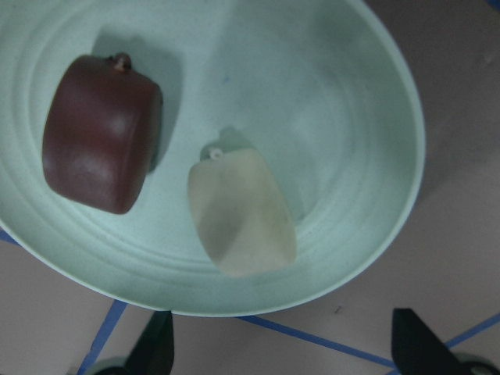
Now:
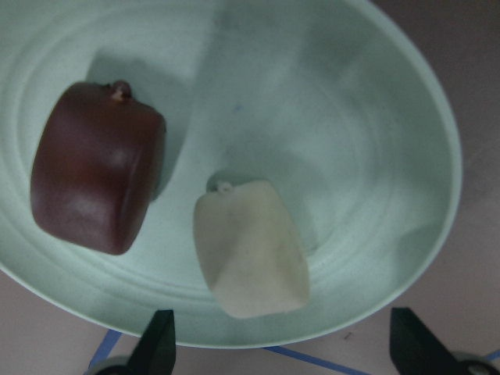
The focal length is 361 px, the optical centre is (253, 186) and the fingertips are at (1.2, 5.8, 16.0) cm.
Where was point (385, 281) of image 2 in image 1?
[366, 245]
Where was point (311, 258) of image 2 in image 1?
[298, 227]
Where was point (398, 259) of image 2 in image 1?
[377, 222]
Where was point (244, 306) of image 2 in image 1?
[235, 261]
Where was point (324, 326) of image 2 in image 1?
[312, 292]
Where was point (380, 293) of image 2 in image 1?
[361, 256]
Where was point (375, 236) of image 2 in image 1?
[355, 202]
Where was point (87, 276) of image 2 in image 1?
[90, 248]
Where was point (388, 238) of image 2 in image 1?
[367, 203]
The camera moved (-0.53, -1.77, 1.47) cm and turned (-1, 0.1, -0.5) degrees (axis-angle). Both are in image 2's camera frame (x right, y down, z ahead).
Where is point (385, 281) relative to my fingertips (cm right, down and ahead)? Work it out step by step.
Same point in image 1: (366, 245)
Lens distortion: small
Corrected for the turn = (366, 245) rotated by (1, -0.1, 0.5) degrees = (365, 239)
Disparity in y = 239 − 281 = -42 px
Pixels from centre = 239 − 186 = 53 px
Depth = (focal length × move down − pixels from centre × move ahead) / disparity = (361 × (-1.77) − 53 × 1.47) / (-42) = (-638.97 − 77.91) / (-42) = -716.88 / (-42) = 17.1 cm
Right of the camera = (x − centre x) × depth / focal length = (385 − 253) × 17.1 / 361 = 6.3 cm
Down from the camera = (y − centre y) × depth / focal length = (281 − 186) × 17.1 / 361 = 4.5 cm
From the fingertips = (right, down, depth) − fingertips = (6.3, 4.5, 17.1) − (1.2, 5.8, 16.0) = (5.1, -1.3, 1.1) cm
Between the fingers? no
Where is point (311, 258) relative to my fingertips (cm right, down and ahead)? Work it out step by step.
Same point in image 1: (298, 227)
Lens distortion: small
Corrected for the turn = (298, 227) rotated by (1, -0.1, 0.5) degrees = (297, 221)
Disparity in y = 221 − 258 = -37 px
Pixels from centre = 221 − 186 = 35 px
Depth = (focal length × move down − pixels from centre × move ahead) / disparity = (361 × (-1.77) − 35 × 1.47) / (-37) = (-638.97 − 51.45) / (-37) = -690.42 / (-37) = 18.7 cm
Right of the camera = (x − centre x) × depth / focal length = (311 − 253) × 18.7 / 361 = 3.0 cm
Down from the camera = (y − centre y) × depth / focal length = (258 − 186) × 18.7 / 361 = 3.7 cm
From the fingertips = (right, down, depth) − fingertips = (3.0, 3.7, 18.7) − (1.2, 5.8, 16.0) = (1.8, -2.1, 2.7) cm
Between the fingers? no
